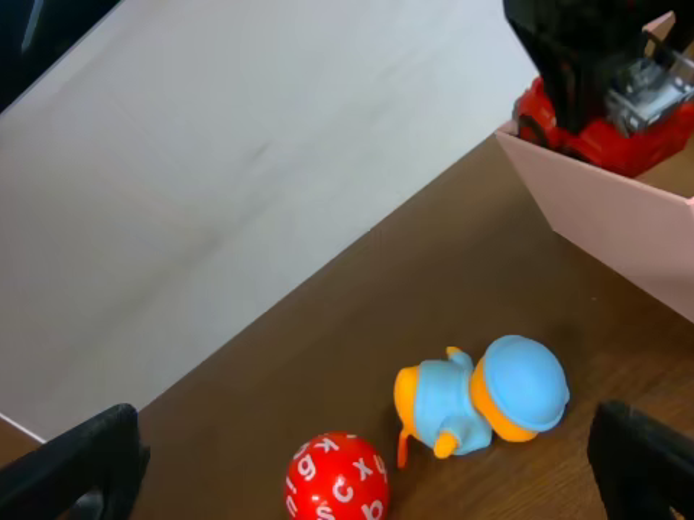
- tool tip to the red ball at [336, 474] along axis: 114 mm
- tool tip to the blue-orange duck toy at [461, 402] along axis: 141 mm
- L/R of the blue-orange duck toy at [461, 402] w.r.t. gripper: right
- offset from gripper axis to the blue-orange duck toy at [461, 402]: right: 54 mm; down: 124 mm
